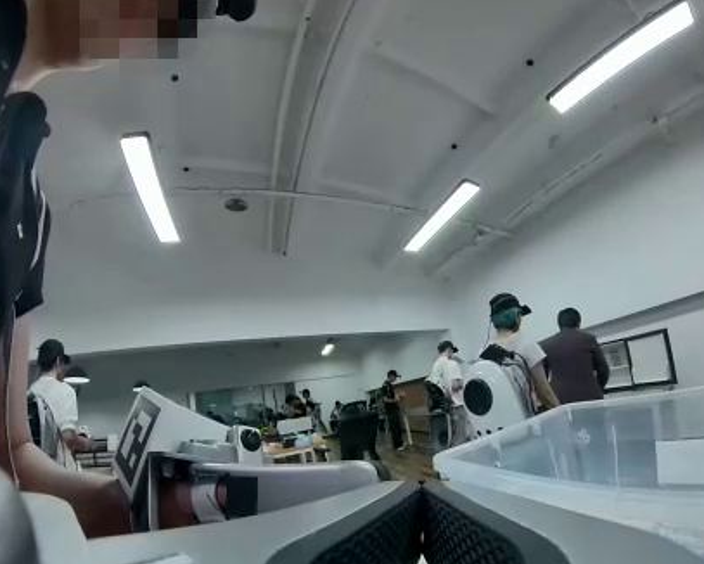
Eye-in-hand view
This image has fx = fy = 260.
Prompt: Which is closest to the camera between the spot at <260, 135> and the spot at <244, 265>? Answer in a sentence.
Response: I'd say the spot at <260, 135>.

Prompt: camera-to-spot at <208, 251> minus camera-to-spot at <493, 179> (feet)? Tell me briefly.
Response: About 3.1 ft further away.

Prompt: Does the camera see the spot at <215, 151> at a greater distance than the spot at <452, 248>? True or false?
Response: false

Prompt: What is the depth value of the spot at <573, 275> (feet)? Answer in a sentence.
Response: The depth is 7.8 ft.

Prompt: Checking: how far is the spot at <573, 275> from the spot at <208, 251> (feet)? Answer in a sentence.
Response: It's about 15.4 ft.

